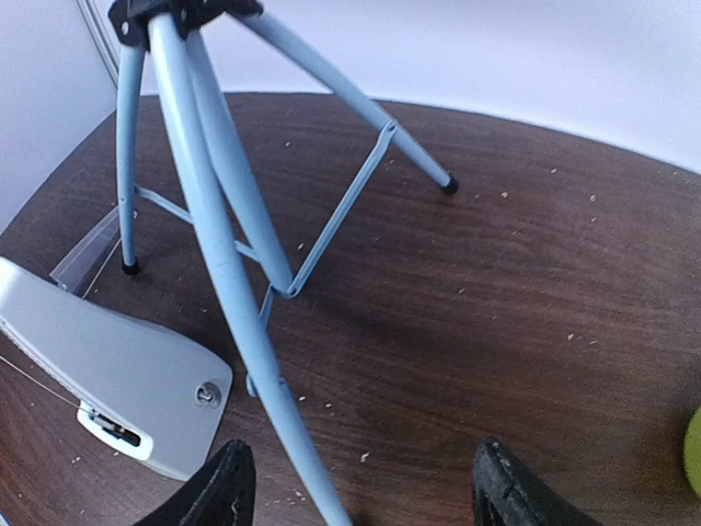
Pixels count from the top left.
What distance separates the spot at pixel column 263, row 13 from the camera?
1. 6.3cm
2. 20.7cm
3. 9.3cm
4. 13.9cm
4
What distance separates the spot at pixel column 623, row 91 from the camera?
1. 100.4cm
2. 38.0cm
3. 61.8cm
2
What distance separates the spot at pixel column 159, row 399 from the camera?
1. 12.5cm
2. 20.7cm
2
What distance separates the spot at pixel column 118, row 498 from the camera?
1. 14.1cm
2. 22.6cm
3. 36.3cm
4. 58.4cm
2
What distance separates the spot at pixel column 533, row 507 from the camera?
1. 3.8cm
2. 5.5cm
2
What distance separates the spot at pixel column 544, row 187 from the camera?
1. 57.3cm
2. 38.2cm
2
